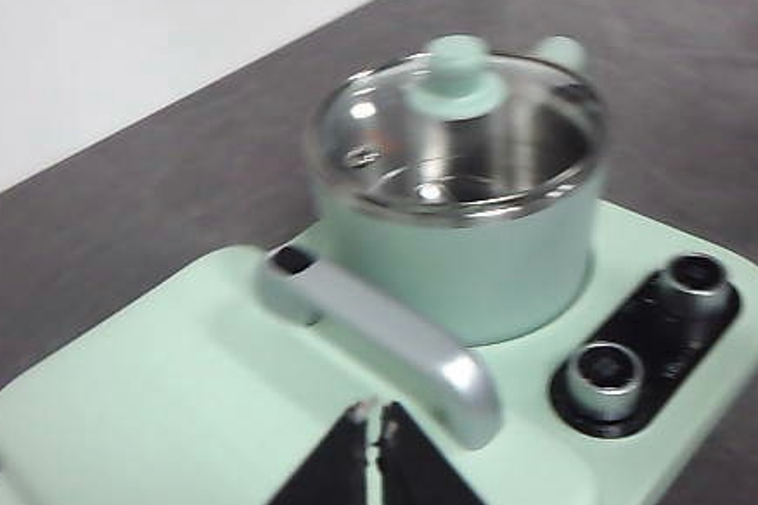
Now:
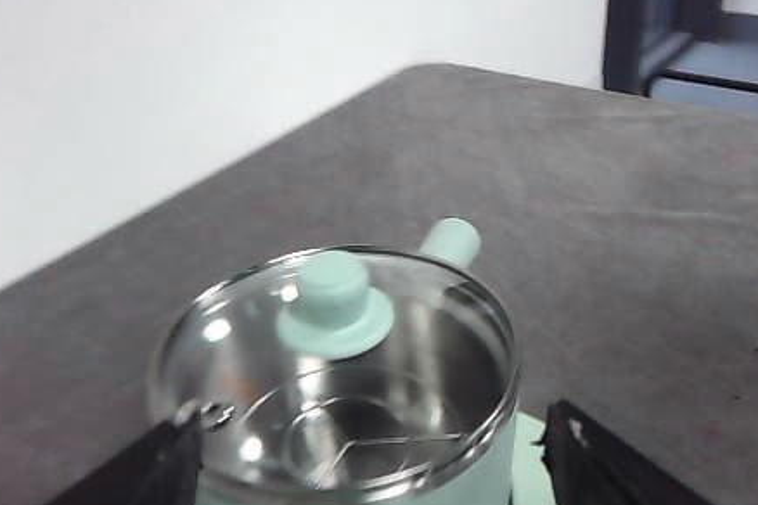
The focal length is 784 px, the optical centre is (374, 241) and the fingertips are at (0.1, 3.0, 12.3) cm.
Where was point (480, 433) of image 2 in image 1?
[566, 177]
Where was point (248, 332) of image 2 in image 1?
[385, 113]
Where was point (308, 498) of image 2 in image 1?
[432, 214]
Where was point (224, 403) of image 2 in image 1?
[367, 151]
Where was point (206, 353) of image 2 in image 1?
[352, 125]
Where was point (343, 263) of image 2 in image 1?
[467, 43]
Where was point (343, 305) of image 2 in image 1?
[466, 75]
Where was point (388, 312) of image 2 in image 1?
[501, 90]
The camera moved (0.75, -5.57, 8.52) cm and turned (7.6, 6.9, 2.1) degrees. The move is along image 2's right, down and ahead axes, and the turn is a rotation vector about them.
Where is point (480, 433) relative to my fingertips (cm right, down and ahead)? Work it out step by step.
Match in image 1: (566, 177)
Lens distortion: small
With the camera's turn undone = (566, 177) rotated by (-7.6, -6.9, -2.1) degrees = (467, 276)
Shift in y = 276 - 433 = -157 px
Pixels from centre = 276 - 241 = 35 px
Depth = (focal length · move down - pixels from centre · move ahead) / shift = (784 · (-5.57) - 35 · 8.52) / (-157) = (-4366.88 - 298.2) / (-157) = -4665.08 / (-157) = 29.7 cm
Right of the camera = (x - centre x) · depth / focal length = (480 - 374) · 29.7 / 784 = 4.0 cm
Down from the camera = (y - centre y) · depth / focal length = (433 - 241) · 29.7 / 784 = 7.3 cm
Offset = (right, down, depth) - fingertips = (4.0, 7.3, 29.7) - (0.1, 3.0, 12.3) = (3.9, 4.3, 17.4) cm
Is that point where the fingertips would close? no
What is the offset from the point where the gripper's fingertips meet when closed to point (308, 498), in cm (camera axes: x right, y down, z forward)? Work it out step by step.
Match in image 1: (432, 214)
Lens distortion: small
With the camera's turn undone = (432, 214) rotated by (-7.6, -6.9, -2.1) degrees = (338, 318)
Shift in y = 318 - 498 = -180 px
Pixels from centre = 318 - 241 = 77 px
Depth = (focal length · move down - pixels from centre · move ahead) / shift = (784 · (-5.57) - 77 · 8.52) / (-180) = (-4366.88 - 656.04) / (-180) = -5022.92 / (-180) = 27.9 cm
Right of the camera = (x - centre x) · depth / focal length = (308 - 374) · 27.9 / 784 = -2.3 cm
Down from the camera = (y - centre y) · depth / focal length = (498 - 241) · 27.9 / 784 = 9.1 cm
Offset = (right, down, depth) - fingertips = (-2.3, 9.1, 27.9) - (0.1, 3.0, 12.3) = (-2.4, 6.1, 15.6) cm
Is that point where the fingertips would close? no
